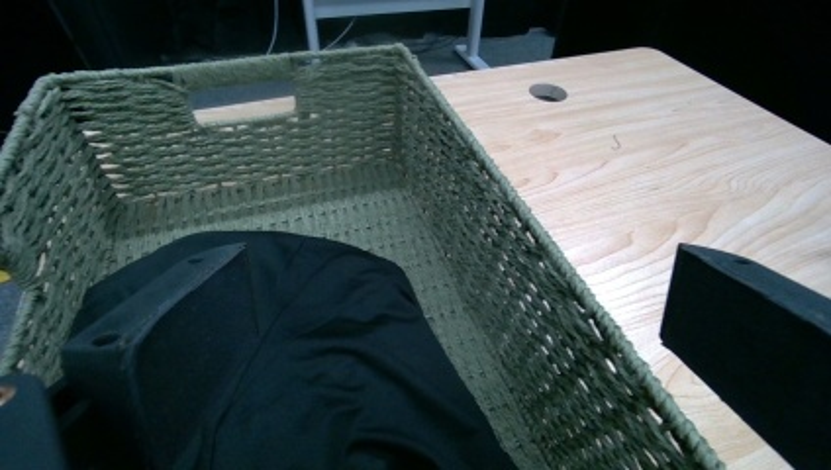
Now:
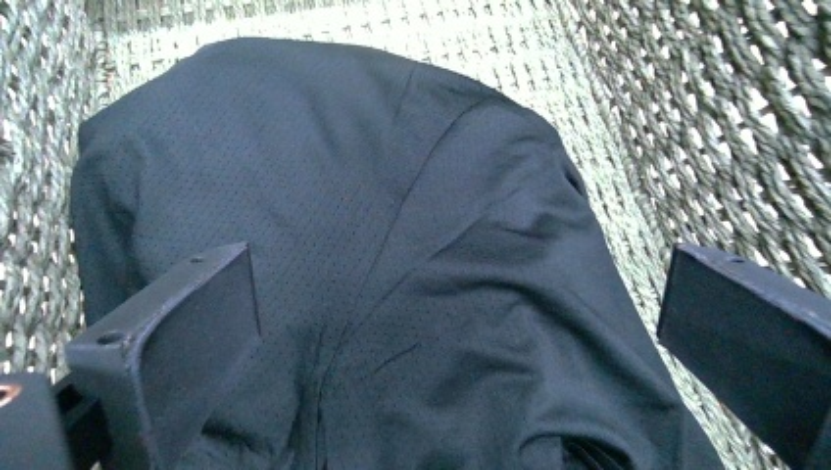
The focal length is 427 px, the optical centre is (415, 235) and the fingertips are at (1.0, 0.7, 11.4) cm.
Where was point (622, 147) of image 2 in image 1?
[454, 277]
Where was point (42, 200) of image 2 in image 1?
[53, 329]
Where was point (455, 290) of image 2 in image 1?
[312, 357]
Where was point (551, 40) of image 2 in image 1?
[406, 219]
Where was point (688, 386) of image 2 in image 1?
[509, 432]
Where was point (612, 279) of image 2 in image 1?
[436, 354]
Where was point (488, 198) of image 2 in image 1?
[342, 305]
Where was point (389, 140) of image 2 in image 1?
[281, 277]
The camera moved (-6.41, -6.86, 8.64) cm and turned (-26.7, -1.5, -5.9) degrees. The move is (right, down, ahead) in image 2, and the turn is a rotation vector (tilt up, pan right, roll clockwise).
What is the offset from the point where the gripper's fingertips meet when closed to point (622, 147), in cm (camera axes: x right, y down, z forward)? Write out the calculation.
Match in image 1: (454, 277)
Lens distortion: small
Without the rotation = (454, 277) rotated by (26.7, 1.5, 5.9) degrees = (474, 75)
Shift in x = 474 - 622 = -148 px
Pixels from centre = 474 - 415 = 59 px
Depth = (focal length * move right - pixels from centre * move ahead) / shift = (427 * (-6.41) - 59 * 8.64) / (-148) = (-2737.07 - 509.76) / (-148) = -3246.83 / (-148) = 21.9 cm
Right of the camera = (x - centre x) * depth / focal length = (622 - 415) * 21.9 / 427 = 10.6 cm
Down from the camera = (y - centre y) * depth / focal length = (147 - 235) * 21.9 / 427 = -4.5 cm
From the fingertips = (right, down, depth) - fingertips = (10.6, -4.5, 21.9) - (1.0, 0.7, 11.4) = (9.6, -5.2, 10.5) cm
Would closing now pinch that exact spot? no
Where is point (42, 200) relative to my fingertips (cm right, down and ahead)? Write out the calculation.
Match in image 1: (53, 329)
Lens distortion: small
Without the rotation = (53, 329) rotated by (26.7, 1.5, 5.9) degrees = (65, 89)
Shift in y = 89 - 200 = -111 px
Pixels from centre = 89 - 235 = -146 px
Depth = (focal length * move down - pixels from centre * move ahead) / shift = (427 * (-6.86) - (-146) * 8.64) / (-111) = (-2929.22 - (-1261.44)) / (-111) = -1667.78 / (-111) = 15.0 cm
Right of the camera: about -13.3 cm
Down from the camera: about -1.2 cm
From the fingertips = (right, down, depth) - fingertips = (-13.3, -1.2, 15.0) - (1.0, 0.7, 11.4) = (-14.3, -1.9, 3.6) cm
Would closing now pinch that exact spot? no
